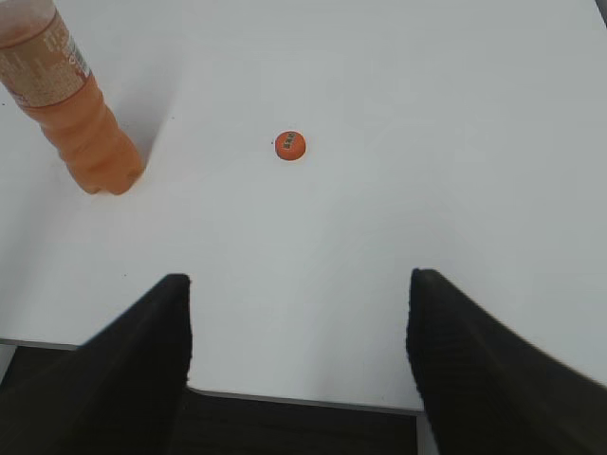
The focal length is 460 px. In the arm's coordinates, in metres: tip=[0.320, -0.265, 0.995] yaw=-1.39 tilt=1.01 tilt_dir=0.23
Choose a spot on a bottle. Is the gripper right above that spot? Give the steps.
Bottle: pixel (66, 105)
Where the gripper would land: (322, 438)
Offset right in the image ≈ -0.180 m
Offset up in the image ≈ 0.216 m
Image right, in the arm's axes = (cos(yaw), sin(yaw)) = (cos(-1.39), sin(-1.39)) = (0.180, -0.984)
Image up, in the arm's axes = (-sin(yaw), cos(yaw)) = (0.984, 0.180)
Move = offset right × image right + offset up × image up = -0.180 × (0.180, -0.984) + 0.216 × (0.984, 0.180) = (0.180, 0.216) m
Goal = tip + move = (0.320, -0.265) + (0.180, 0.216) = (0.500, -0.049) m
Length of the move = √(0.180² + 0.216²) = 0.281 m
Lined up (within 0.02 m)? 0.281 ≥ 0.02, so no
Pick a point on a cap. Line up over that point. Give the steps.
Cap: pixel (291, 144)
Where the gripper would land: (322, 438)
Offset right in the image ≈ -0.020 m
Offset up in the image ≈ 0.253 m
Image right, in the arm's axes = (cos(yaw), sin(yaw)) = (cos(-1.39), sin(-1.39)) = (0.180, -0.984)
Image up, in the arm's axes = (-sin(yaw), cos(yaw)) = (0.984, 0.180)
Move = offset right × image right + offset up × image up = -0.020 × (0.180, -0.984) + 0.253 × (0.984, 0.180) = (0.245, 0.065) m
Goal = tip + move = (0.320, -0.265) + (0.245, 0.065) = (0.565, -0.200) m
Length of the move = √(0.245² + 0.065²) = 0.253 m
Already lined up (within 0.02 m)? 0.253 ≥ 0.02, so no
